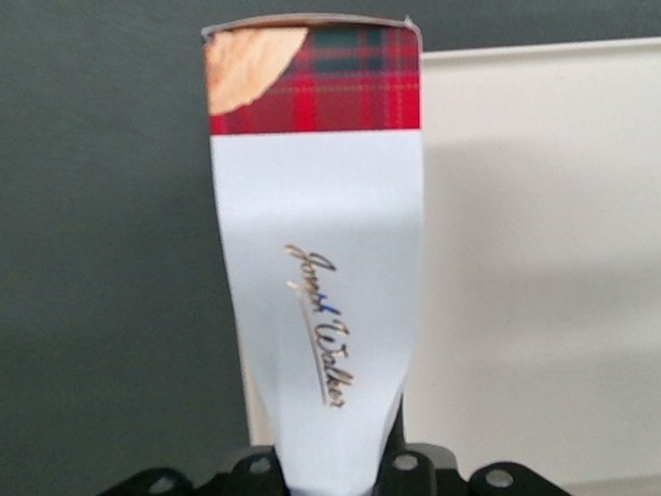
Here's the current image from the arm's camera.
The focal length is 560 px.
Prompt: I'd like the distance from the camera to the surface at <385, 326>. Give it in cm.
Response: 11.9 centimetres

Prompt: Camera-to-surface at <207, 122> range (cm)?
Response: 30.8 centimetres

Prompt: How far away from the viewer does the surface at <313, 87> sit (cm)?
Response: 10.8 centimetres

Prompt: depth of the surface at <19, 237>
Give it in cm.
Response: 32.2 centimetres

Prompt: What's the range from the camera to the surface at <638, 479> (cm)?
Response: 33.1 centimetres

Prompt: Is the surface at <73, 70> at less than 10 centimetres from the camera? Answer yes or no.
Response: no

